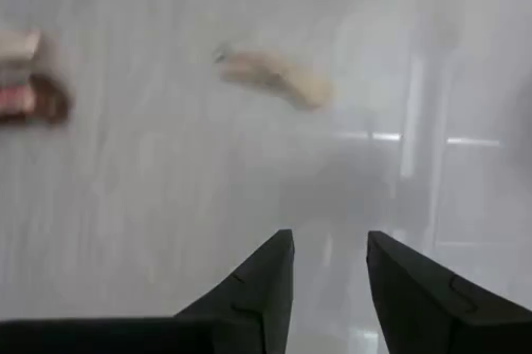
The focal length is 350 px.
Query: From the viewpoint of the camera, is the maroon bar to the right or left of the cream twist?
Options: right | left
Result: left
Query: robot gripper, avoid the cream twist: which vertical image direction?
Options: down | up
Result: down
